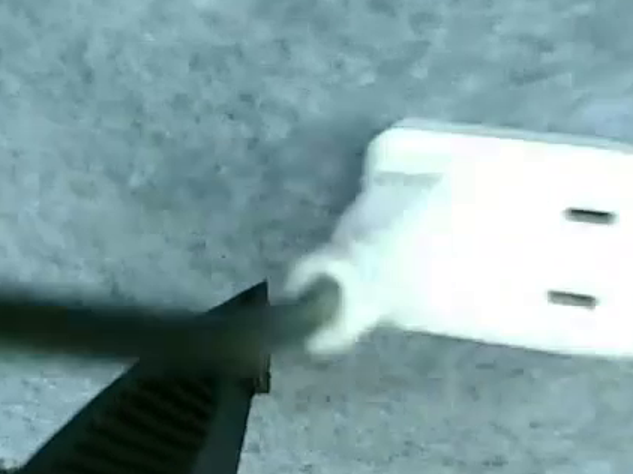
Between the outlet socket @ 548,257 and the surface at 321,36, the distance is 0.050 m.
The camera is separated from the outlet socket @ 548,257 by 0.109 m.
Going straight from the surface at 36,290 to the surface at 426,170 covers 0.098 m.
The real-world distance between the surface at 383,104 and the surface at 56,237 is approximately 0.077 m.
